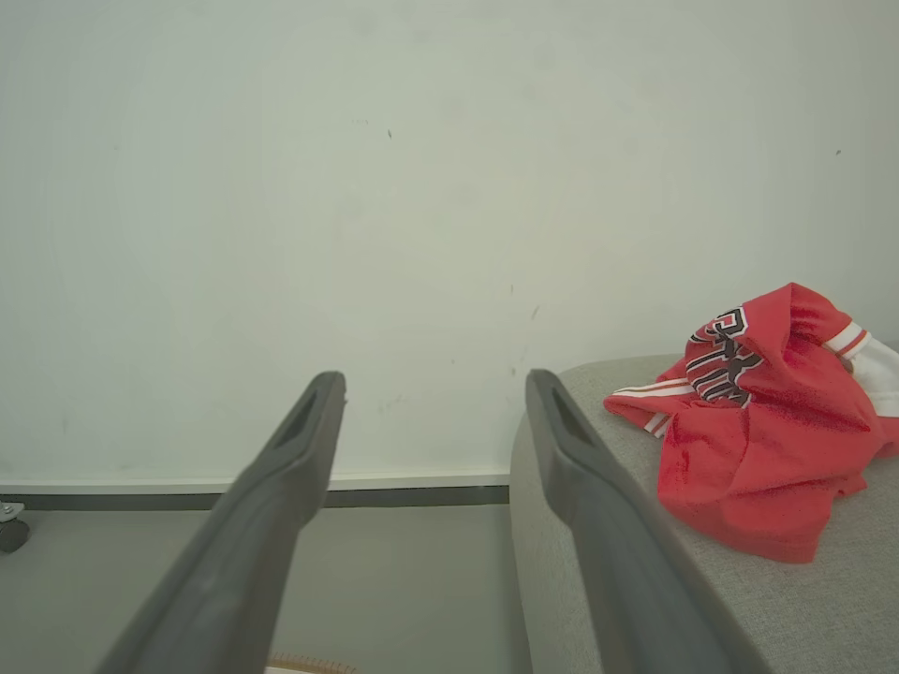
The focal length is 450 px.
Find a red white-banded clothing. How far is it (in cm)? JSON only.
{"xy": [773, 424], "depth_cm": 27.0}
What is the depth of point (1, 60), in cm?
50.8
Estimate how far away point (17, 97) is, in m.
0.527
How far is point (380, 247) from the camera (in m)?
0.596
